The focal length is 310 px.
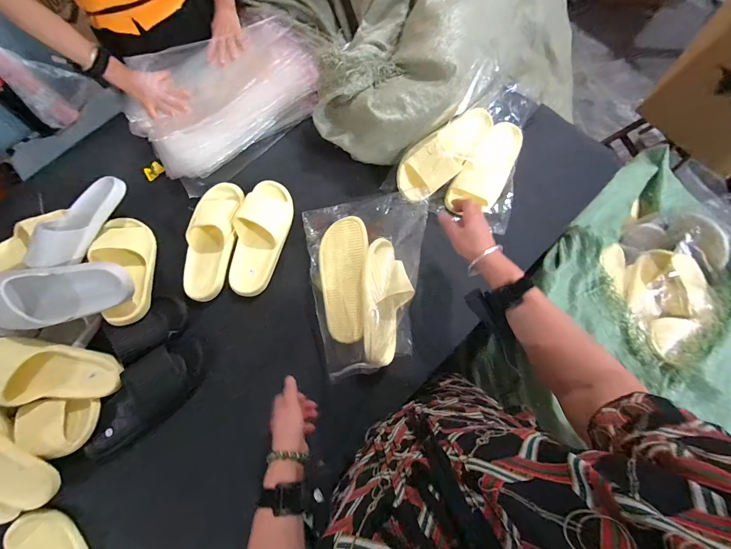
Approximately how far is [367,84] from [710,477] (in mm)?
716

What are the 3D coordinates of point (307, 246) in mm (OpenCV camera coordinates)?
(-128, -61, 690)

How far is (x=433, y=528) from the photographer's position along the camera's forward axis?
0.234m

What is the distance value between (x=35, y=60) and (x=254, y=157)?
1.020 meters

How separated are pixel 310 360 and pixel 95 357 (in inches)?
16.12

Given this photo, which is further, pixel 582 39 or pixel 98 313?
pixel 582 39

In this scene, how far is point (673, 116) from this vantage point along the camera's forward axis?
3.452 feet

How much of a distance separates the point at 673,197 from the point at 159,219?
1312 millimetres

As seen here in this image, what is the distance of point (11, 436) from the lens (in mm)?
555

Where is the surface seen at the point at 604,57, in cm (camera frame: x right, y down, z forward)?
(122.1, -110.6, 159.0)

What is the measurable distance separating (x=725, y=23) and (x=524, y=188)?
2.788ft

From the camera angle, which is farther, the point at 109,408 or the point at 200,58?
the point at 200,58

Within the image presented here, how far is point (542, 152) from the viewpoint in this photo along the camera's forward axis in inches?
27.53

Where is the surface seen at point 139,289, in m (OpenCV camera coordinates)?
(-0.464, 0.031, 0.639)

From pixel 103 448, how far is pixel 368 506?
24.64 inches

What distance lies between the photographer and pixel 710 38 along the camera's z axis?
34.73 inches

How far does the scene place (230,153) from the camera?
71.6cm

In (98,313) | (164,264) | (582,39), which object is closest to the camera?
(98,313)

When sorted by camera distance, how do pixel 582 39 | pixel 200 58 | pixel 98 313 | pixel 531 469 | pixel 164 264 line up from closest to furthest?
pixel 531 469, pixel 98 313, pixel 164 264, pixel 200 58, pixel 582 39

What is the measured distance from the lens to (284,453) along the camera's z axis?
43.3 centimetres

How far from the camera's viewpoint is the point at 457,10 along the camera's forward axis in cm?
61.7

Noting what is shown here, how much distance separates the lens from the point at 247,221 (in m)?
0.666

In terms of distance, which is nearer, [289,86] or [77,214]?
[77,214]
